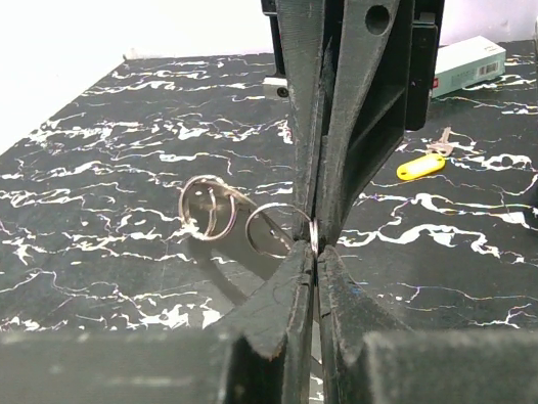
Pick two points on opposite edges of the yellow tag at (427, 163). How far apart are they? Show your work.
Real size ≈ 5.1 cm
Edges: (398, 176), (444, 157)
Size in the image = √((444 - 398)² + (176 - 157)²) = 50 px
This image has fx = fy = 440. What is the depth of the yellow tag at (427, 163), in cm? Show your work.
Depth = focal length × real size / size in the image = 440 × 5.1 / 50 = 44.9 cm
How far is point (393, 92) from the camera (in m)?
0.179
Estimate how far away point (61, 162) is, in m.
0.580
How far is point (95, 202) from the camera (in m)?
0.493
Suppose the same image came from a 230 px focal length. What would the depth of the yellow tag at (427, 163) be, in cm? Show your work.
Depth = focal length × real size / size in the image = 230 × 5.1 / 50 = 23.5 cm
